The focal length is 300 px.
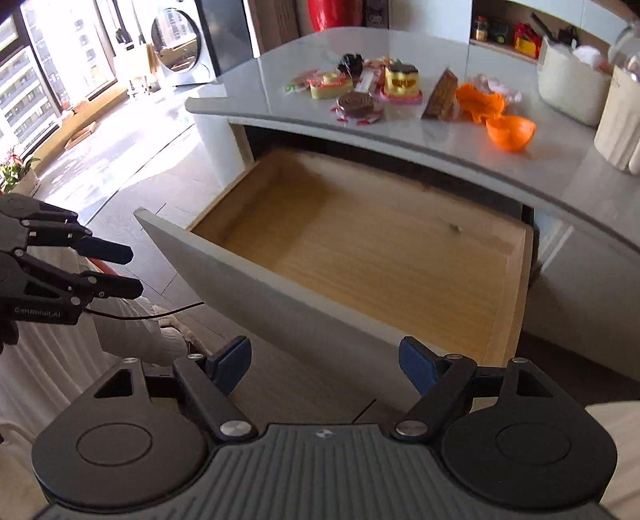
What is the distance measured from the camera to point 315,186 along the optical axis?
460mm

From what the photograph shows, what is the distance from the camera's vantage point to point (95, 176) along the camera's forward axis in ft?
3.774

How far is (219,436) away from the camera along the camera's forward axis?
5.5 centimetres

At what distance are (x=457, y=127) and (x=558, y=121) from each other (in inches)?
7.94

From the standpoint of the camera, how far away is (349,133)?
0.948 ft

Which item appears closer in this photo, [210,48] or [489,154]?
[489,154]

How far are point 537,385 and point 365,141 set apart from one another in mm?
277

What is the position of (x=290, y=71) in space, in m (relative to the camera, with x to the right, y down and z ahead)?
(-0.061, -0.354, 0.420)

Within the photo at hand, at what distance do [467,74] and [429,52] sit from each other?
0.136 metres

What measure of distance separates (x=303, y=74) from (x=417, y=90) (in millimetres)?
200

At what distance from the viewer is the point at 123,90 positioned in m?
1.902

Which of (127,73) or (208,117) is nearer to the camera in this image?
(208,117)

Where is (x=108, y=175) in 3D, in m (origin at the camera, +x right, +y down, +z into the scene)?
(-1.061, -0.504, 1.113)

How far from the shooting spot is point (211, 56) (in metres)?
1.352

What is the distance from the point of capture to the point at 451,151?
261mm

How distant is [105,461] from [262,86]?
1.614 feet

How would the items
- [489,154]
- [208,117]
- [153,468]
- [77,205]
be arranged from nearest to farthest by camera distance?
[153,468]
[489,154]
[208,117]
[77,205]

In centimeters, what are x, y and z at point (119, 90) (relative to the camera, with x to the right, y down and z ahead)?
(-197.1, -179.6, 190.6)

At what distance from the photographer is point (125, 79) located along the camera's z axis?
1.774 m

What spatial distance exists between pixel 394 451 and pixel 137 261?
921 millimetres

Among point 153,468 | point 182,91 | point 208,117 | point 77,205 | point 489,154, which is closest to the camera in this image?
point 153,468

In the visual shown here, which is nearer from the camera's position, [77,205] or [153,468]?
[153,468]

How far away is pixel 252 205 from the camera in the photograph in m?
0.461
